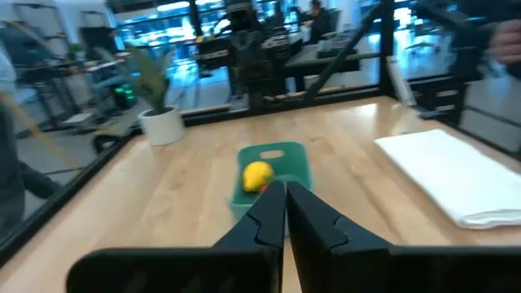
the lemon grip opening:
46 mm
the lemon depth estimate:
387 mm
